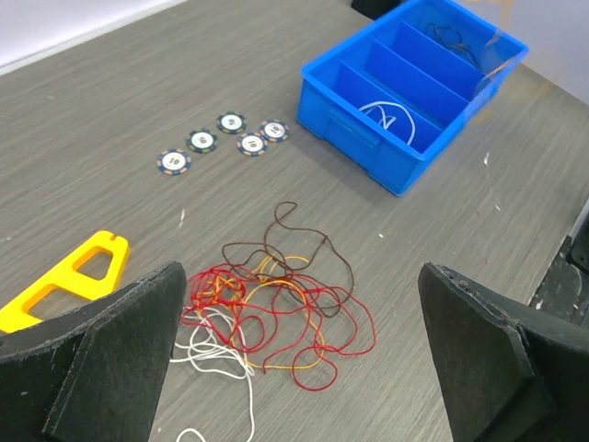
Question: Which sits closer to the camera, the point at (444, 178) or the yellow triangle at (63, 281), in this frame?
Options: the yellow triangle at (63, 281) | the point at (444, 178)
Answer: the yellow triangle at (63, 281)

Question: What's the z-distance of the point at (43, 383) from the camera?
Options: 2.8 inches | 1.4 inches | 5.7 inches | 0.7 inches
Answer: 2.8 inches

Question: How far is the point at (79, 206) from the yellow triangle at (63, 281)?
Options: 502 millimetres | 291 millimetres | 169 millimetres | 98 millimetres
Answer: 98 millimetres

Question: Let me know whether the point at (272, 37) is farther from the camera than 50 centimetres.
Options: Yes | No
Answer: Yes

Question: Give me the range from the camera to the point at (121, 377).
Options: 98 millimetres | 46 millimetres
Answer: 98 millimetres

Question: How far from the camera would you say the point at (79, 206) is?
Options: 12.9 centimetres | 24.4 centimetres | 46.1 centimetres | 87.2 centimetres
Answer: 46.1 centimetres

